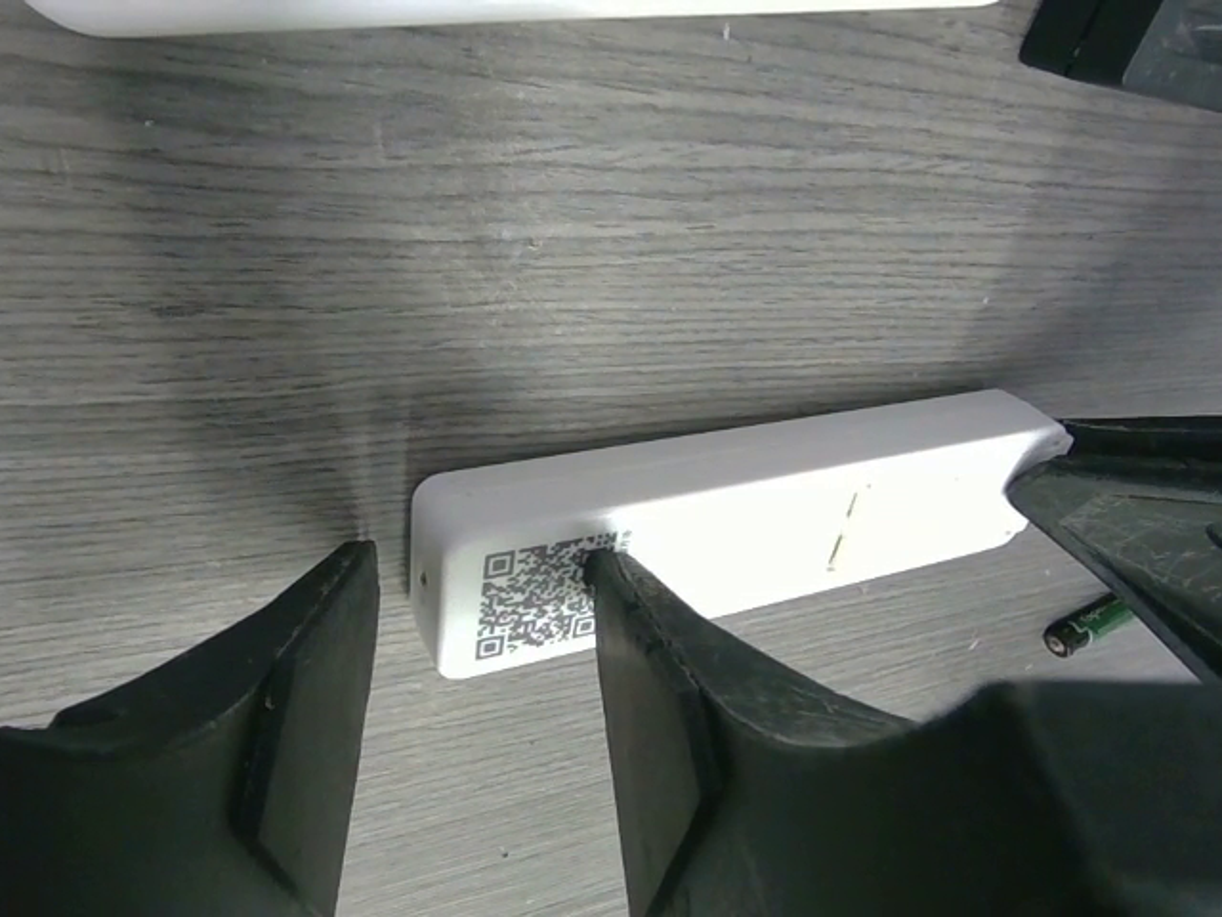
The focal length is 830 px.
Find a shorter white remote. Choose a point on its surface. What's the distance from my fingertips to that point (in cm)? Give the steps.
Where the fingertips would meet: pixel (478, 562), depth ≈ 14.9 cm
Shorter white remote: pixel (768, 514), depth ≈ 15.9 cm
Forward = object depth − fingertip depth = 15.9 − 14.9 = 1.0 cm
Right of the fingertips ≈ 5.6 cm
Down from the fingertips ≈ -0.8 cm
Distance = √(forward² + right² + down²) = √(1.0² + 5.6² + (-0.8)²) = 5.7 cm
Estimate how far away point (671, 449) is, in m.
0.160
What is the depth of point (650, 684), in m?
0.089
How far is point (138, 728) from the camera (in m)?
0.067
